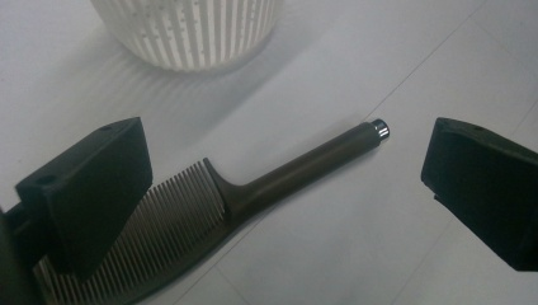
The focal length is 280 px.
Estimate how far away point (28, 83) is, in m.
0.168
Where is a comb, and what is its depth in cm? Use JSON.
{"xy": [190, 212], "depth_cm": 15.7}
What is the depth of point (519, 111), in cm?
23.0
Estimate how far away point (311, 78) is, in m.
0.204
